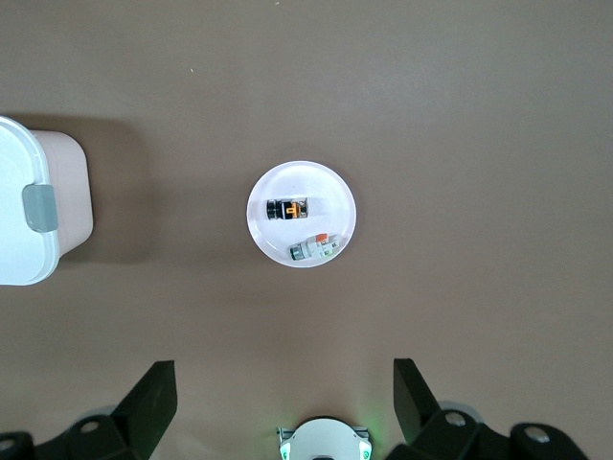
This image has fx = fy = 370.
- Tell me the width of the pink plate @ x=302, y=181 in the real world.
- 0.19 meters.
